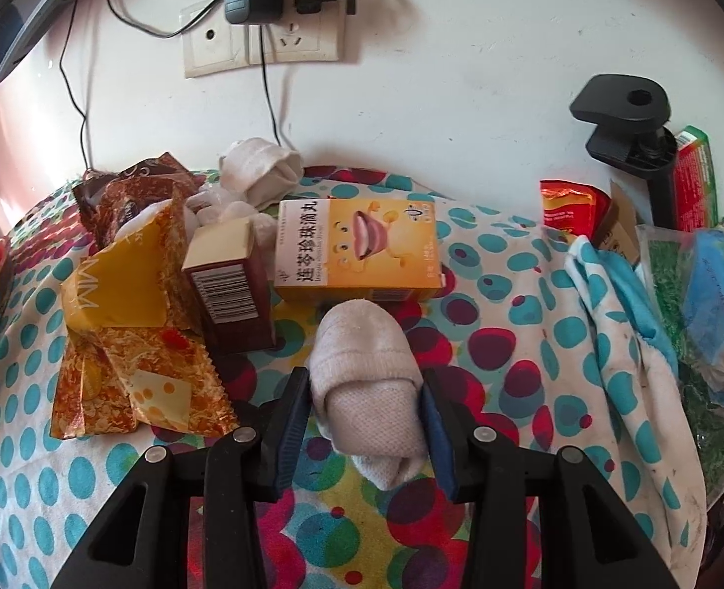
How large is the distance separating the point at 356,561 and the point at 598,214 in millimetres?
297

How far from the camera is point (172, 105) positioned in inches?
9.78

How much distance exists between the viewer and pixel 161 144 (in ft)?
0.948

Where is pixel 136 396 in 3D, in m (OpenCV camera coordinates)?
(-0.091, 0.041, 0.094)

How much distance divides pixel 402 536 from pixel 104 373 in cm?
15.6

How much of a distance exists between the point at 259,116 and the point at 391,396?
0.280m

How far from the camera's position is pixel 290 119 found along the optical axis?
9.77 inches

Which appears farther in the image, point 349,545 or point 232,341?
point 232,341

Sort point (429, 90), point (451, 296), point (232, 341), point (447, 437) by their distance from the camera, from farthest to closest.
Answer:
point (429, 90) > point (451, 296) > point (232, 341) > point (447, 437)

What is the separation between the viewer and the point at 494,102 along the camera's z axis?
0.196m

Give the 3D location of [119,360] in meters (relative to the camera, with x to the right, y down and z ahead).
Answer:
(-0.097, 0.026, 0.091)

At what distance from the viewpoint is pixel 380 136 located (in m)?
0.245

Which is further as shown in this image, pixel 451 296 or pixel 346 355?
pixel 451 296

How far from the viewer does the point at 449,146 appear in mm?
235

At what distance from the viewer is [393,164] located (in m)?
0.261

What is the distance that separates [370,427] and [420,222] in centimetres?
10.9

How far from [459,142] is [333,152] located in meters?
0.116

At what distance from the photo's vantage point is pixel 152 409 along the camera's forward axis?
0.096m

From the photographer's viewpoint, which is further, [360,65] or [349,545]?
[360,65]

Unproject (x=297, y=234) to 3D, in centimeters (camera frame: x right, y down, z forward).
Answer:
(-3.3, -3.1, 15.4)

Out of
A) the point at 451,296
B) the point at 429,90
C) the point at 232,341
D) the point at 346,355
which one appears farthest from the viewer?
the point at 429,90

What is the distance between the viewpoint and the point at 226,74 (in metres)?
0.219

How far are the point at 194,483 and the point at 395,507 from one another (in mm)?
79
